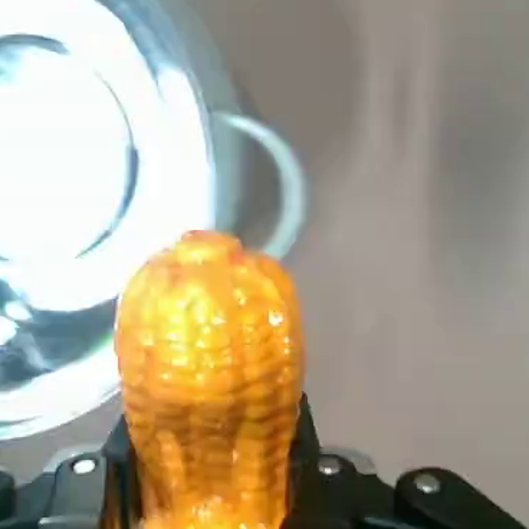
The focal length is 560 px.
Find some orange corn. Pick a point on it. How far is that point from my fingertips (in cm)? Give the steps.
Where the fingertips would meet: at (221, 416), depth ≈ 15.6 cm
Orange corn: at (210, 344), depth ≈ 11.1 cm
Ahead = object depth - fingertip depth = 11.1 - 15.6 = -4.5 cm
Right of the fingertips ≈ 0.0 cm
Down from the fingertips ≈ -3.0 cm
Total distance = √(ahead² + right² + down²) = √((-4.5)² + 0.0² + (-3.0)²) = 5.4 cm
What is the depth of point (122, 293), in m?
0.13
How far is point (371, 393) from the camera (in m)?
0.38
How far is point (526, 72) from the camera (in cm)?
33.5
